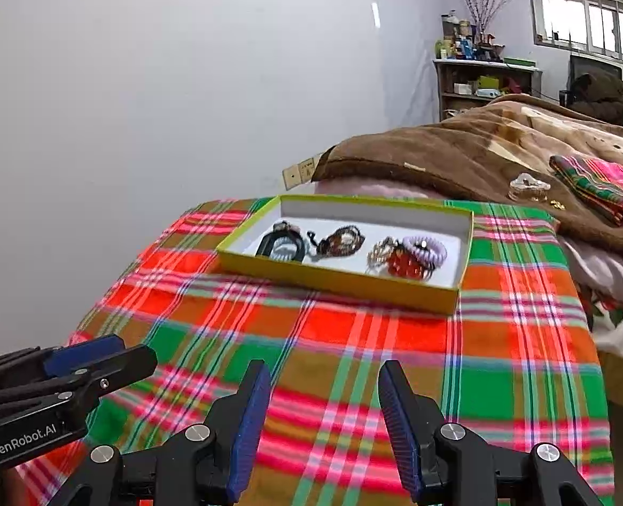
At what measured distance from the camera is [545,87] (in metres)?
1.723

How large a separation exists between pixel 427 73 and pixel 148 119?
6.023 ft

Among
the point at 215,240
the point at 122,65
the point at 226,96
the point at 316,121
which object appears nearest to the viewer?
the point at 215,240

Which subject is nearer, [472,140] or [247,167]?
[472,140]

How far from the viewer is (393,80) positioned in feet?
5.484

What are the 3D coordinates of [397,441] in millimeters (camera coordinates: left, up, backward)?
(-25, -54, -82)

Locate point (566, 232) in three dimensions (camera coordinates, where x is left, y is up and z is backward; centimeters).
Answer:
(-39.0, 4.4, -39.6)

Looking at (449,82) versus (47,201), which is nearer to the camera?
(47,201)

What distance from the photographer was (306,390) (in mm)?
238

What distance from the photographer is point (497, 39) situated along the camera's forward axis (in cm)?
180.1

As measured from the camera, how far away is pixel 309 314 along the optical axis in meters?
0.308

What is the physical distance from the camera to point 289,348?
0.276m

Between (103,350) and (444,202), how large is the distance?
0.446m

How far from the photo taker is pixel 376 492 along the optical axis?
0.527 ft

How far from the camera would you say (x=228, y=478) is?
6.2 cm

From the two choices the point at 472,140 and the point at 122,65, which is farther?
the point at 122,65

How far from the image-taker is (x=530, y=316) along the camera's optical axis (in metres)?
0.247

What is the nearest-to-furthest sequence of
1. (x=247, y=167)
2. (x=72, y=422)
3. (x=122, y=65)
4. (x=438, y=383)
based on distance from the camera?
1. (x=72, y=422)
2. (x=438, y=383)
3. (x=122, y=65)
4. (x=247, y=167)

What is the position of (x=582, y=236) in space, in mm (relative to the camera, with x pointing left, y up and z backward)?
(-414, 39, -380)

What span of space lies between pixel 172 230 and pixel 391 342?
0.429 m

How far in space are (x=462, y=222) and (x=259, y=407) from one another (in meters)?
0.347

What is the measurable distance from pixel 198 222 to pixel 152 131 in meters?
0.551

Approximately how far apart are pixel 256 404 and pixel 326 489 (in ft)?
0.422
